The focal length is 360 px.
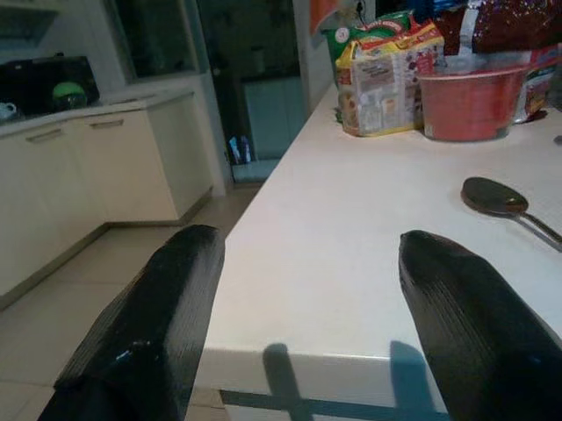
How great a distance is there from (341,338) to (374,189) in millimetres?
211

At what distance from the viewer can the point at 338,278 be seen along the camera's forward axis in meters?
0.240

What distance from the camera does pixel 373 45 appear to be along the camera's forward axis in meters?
0.526

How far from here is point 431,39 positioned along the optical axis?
1.665 feet

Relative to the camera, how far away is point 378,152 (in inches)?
18.90

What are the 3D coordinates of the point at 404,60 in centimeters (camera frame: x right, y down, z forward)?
(17.1, -21.6, 50.6)

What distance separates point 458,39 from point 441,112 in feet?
0.460

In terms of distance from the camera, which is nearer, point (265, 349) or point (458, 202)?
point (265, 349)

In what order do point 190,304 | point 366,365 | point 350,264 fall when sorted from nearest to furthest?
1. point 190,304
2. point 366,365
3. point 350,264

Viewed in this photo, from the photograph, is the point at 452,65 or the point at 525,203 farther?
the point at 452,65

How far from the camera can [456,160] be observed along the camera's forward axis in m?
0.409

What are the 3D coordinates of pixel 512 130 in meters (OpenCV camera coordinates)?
(0.307, -0.110, 0.477)

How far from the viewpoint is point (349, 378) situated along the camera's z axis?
183mm

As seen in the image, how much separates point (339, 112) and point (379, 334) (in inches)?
22.92

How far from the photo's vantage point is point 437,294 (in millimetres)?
77

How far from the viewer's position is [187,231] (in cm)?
9.3

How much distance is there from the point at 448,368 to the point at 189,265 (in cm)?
6.0
